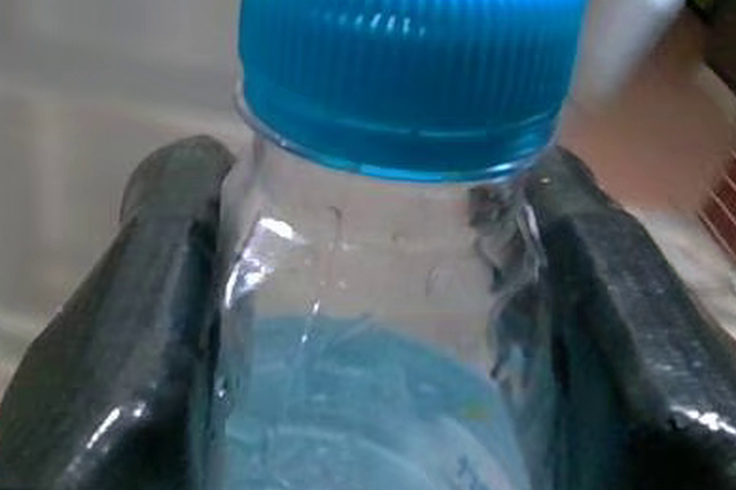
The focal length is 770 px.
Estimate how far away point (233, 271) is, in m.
0.078
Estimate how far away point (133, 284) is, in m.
0.066
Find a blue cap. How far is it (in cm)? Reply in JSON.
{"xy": [407, 46], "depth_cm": 6.1}
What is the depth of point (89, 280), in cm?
7.0
